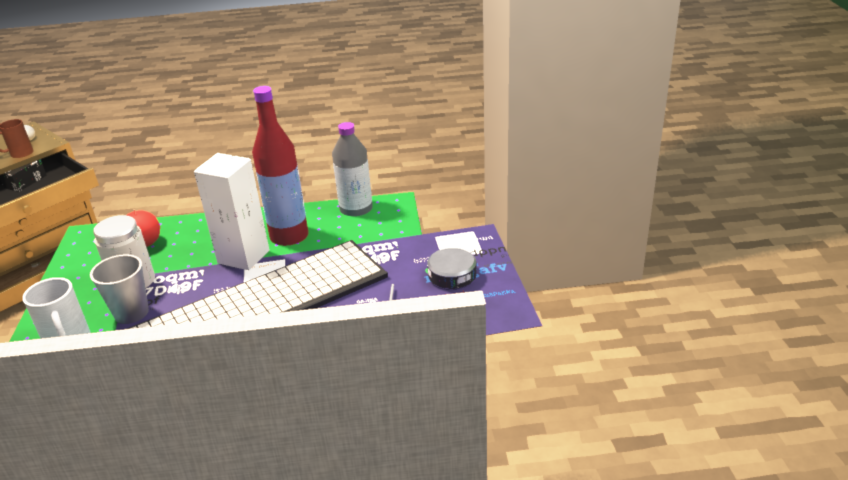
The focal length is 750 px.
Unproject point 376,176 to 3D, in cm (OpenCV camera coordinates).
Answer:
(-20.8, -27.8, 330.3)

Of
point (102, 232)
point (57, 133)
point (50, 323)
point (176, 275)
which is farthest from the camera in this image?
point (57, 133)

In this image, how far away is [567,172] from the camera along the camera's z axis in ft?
7.638

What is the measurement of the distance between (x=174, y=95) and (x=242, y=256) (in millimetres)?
3125

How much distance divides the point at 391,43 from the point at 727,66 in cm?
196.1

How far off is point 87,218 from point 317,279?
6.113 feet

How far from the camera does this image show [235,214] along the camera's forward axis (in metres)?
1.305

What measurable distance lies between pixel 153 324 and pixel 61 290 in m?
0.157

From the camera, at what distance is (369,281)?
131.1 cm

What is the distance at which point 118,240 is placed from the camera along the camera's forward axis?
1.268m

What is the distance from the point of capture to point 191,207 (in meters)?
3.168

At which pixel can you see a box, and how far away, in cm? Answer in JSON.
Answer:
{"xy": [232, 210], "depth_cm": 130.2}

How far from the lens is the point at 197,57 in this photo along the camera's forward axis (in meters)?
4.660

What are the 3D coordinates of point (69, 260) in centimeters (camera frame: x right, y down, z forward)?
(-67.4, 3.9, 143.3)

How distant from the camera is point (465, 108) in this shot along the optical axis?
12.586 ft

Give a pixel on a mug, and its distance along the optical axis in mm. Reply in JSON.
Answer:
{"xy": [57, 312], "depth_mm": 1166}

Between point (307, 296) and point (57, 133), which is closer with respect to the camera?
point (307, 296)

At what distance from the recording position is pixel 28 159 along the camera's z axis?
2599 millimetres
